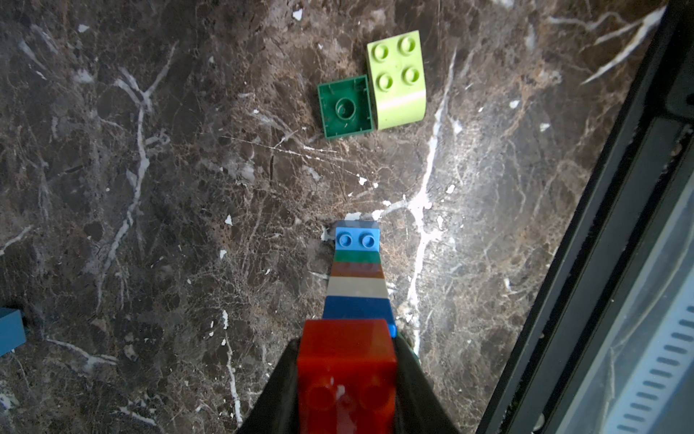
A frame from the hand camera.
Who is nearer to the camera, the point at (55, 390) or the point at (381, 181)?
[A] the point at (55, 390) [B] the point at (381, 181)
B
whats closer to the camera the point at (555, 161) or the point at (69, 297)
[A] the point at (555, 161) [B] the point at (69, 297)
A
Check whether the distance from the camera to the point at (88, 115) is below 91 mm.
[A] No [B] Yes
A
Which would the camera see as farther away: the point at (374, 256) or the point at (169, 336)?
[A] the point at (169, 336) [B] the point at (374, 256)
A
